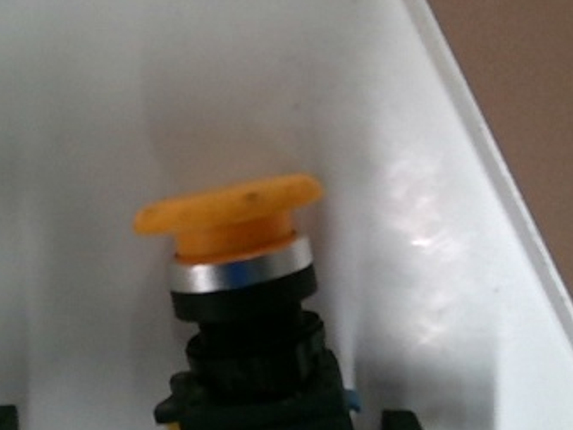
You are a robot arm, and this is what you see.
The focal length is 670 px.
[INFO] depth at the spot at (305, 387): 13.1 centimeters
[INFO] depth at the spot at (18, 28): 15.3 centimeters
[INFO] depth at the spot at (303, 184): 13.4 centimeters
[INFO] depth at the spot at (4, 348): 15.8 centimeters
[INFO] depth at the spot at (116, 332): 15.7 centimeters
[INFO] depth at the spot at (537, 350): 15.4 centimeters
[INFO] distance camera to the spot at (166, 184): 15.4 centimeters
